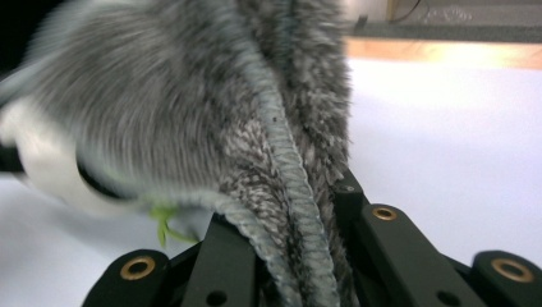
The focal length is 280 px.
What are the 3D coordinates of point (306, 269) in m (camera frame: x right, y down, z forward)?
(0.009, 0.029, 0.070)

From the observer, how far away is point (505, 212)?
0.19m

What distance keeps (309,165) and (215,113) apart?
0.102 ft

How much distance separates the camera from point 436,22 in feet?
4.62

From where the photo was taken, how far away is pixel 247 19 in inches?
2.96

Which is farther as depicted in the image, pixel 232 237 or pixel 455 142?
pixel 455 142

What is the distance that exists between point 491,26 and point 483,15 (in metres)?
0.08

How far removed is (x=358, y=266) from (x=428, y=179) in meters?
0.18

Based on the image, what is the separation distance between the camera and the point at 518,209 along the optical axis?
18.9 cm

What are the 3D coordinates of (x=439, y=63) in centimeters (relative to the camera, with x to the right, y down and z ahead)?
(17.5, -9.4, 28.5)

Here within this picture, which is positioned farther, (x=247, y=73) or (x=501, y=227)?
(x=501, y=227)

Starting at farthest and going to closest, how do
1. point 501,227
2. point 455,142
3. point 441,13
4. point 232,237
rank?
point 441,13 > point 455,142 > point 501,227 > point 232,237

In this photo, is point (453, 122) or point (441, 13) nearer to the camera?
point (453, 122)

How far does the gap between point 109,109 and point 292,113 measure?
5.6cm

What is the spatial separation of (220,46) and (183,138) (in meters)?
0.03

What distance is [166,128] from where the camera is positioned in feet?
0.28

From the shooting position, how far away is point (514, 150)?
212 mm

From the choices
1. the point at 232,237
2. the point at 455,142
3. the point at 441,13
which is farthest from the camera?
the point at 441,13

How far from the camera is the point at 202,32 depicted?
0.08 meters

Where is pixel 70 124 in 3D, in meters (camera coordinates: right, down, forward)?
(-0.061, -0.009, 0.084)

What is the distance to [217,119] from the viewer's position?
0.08 m

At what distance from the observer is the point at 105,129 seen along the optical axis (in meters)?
0.09

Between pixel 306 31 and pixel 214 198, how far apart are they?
0.175 ft
